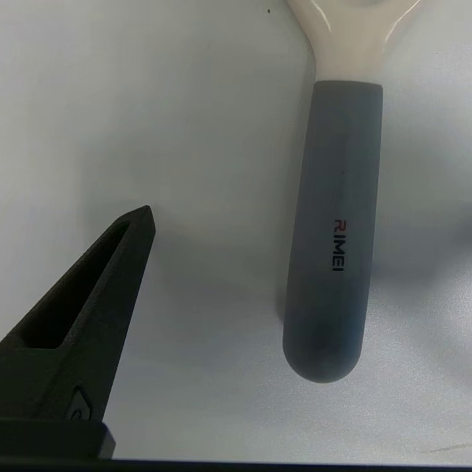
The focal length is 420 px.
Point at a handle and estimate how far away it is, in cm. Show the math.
Position in the image: (329, 274)
Opposite edges: (317, 381), (350, 81)
Size in the image = √((350 − 317)² + (381 − 81)²) = 302 px
True size ≈ 8.6 cm
Depth = focal length × true size / size in the image = 420 × 8.6 / 302 = 12.0 cm
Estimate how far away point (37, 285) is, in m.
0.150
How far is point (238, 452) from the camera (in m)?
0.159
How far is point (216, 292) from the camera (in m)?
0.150
